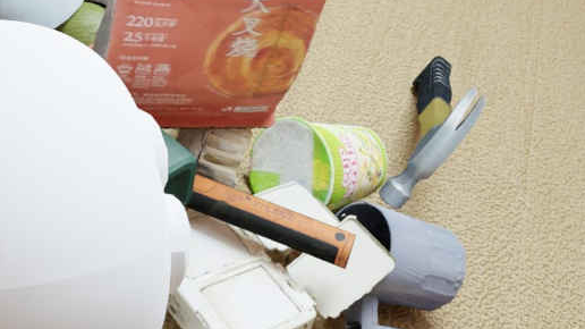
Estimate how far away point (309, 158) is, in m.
0.927
